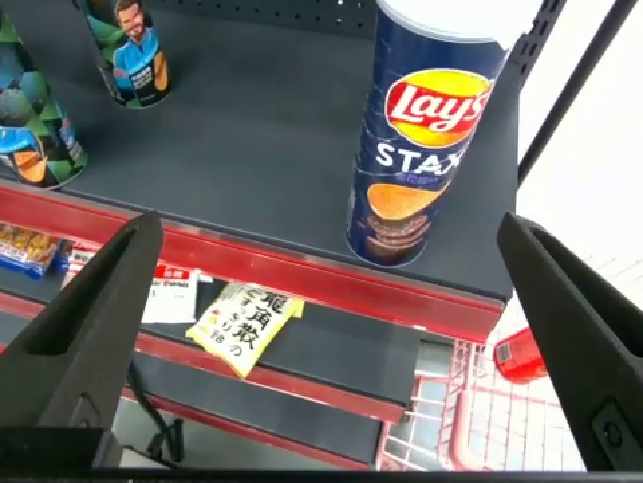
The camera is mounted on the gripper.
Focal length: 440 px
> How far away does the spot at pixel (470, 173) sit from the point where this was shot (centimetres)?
Approximately 39.3 cm.
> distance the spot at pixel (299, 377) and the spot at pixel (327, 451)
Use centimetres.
They're about 40.9 cm apart.
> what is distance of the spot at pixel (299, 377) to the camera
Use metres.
About 0.701 m from the camera.
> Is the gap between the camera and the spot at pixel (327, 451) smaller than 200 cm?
yes
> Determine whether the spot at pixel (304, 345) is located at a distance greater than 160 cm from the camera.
no
